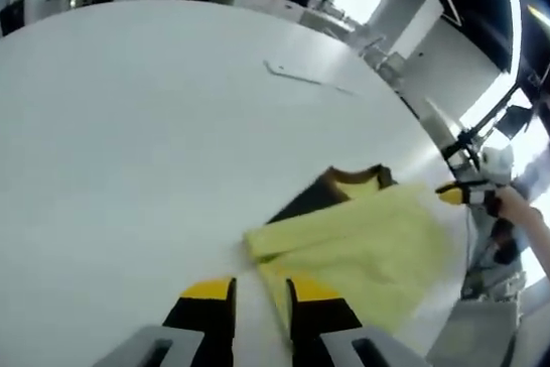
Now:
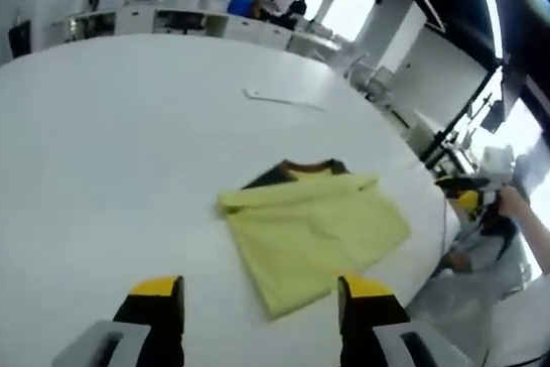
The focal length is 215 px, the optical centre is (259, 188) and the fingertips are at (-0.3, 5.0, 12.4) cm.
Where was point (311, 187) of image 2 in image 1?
[364, 208]
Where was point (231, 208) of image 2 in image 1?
[266, 256]
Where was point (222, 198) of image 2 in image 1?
[251, 241]
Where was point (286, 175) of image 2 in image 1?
[333, 191]
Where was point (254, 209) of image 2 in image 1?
[297, 251]
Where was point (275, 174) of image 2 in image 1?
[320, 190]
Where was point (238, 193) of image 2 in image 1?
[273, 227]
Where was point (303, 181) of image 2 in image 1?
[355, 201]
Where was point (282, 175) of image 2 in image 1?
[328, 191]
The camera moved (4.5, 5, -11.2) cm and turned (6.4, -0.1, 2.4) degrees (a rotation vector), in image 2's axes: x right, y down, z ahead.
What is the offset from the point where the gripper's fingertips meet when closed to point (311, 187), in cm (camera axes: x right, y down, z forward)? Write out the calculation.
Same point in image 1: (364, 208)
Lens distortion: too large to triangulate
Depth by eye: about 35.6 cm
Right of the camera: about 8.8 cm
Down from the camera: about -0.3 cm
Offset = (right, down, depth) - fingertips = (8.8, -0.3, 35.6) - (-0.3, 5.0, 12.4) = (9.1, -5.3, 23.2) cm
Would the fingertips close on that exact spot? no
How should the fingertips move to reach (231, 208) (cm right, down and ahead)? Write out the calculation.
Same point in image 1: (266, 256)
Lens distortion: small
With the camera's turn undone = (266, 256) rotated by (-6.4, 0.1, -2.4) degrees = (270, 283)
Shift in y = 283 - 208 = 75 px
Pixels from centre = 283 - 188 = 95 px
Depth = (focal length * move down - pixels from centre * move ahead) / shift = (215 * 5 - 95 * (-11.2)) / 75 = (1075 - (-1064)) / 75 = 2139 / 75 = 28.5 cm
Right of the camera = (x - centre x) * depth / focal length = (231 - 259) * 28.5 / 215 = -3.7 cm
Down from the camera = (y - centre y) * depth / focal length = (208 - 188) * 28.5 / 215 = 2.7 cm
Offset = (right, down, depth) - fingertips = (-3.7, 2.7, 28.5) - (-0.3, 5.0, 12.4) = (-3.4, -2.3, 16.1) cm
Would the fingertips close on that exact spot? no
